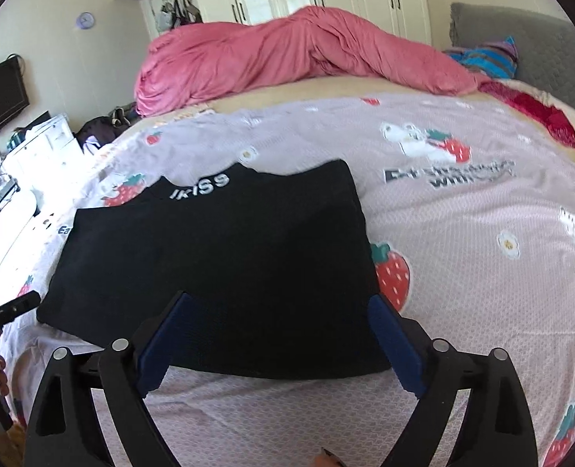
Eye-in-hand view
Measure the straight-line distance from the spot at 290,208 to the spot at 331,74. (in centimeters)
106.2cm.

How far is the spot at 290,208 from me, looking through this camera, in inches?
9.4in.

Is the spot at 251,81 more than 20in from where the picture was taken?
Yes.

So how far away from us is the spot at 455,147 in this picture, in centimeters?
30.5cm.

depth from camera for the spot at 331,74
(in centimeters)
96.7cm.

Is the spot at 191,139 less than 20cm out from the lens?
No.

